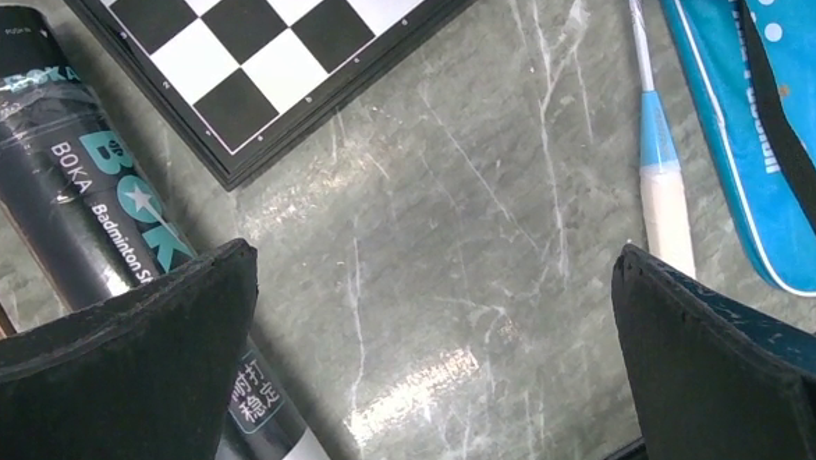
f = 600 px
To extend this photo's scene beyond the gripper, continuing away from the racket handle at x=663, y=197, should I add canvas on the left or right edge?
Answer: left
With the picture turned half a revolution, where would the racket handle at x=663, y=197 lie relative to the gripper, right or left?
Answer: left
